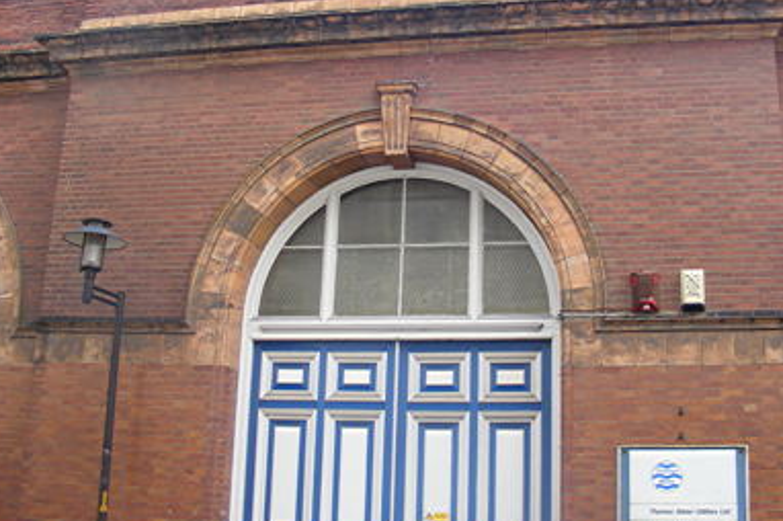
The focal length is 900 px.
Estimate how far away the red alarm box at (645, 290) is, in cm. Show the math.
Opposite edges: (642, 272), (645, 313)
True size: about 32.3 cm
Apparent size = sqrt((645 - 642)^2 + (313 - 272)^2) = 41 px
Distance = focal length * true size / apparent size = 900 * 32.3 / 41 = 709.0 cm
